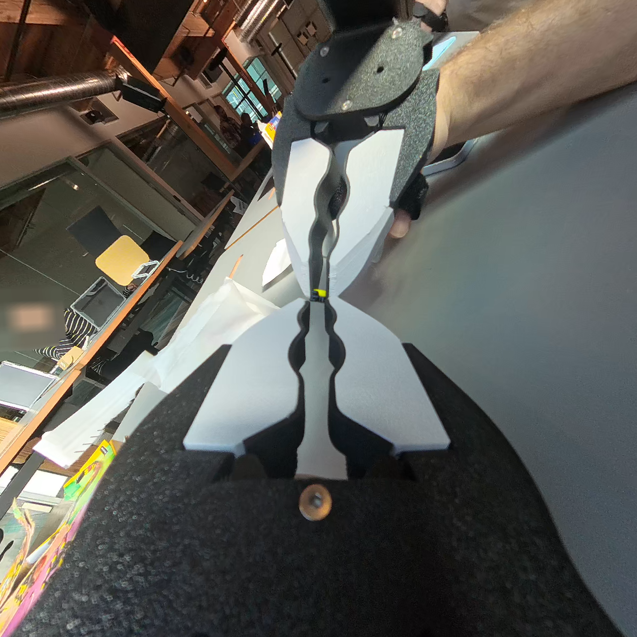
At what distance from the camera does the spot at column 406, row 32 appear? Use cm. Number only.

13.7

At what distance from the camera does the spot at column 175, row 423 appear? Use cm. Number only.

6.8

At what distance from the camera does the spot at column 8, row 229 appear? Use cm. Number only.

316.9

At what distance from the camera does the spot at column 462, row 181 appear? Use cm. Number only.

24.7

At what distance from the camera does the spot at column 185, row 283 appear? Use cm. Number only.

270.1

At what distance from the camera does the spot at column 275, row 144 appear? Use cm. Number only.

16.3

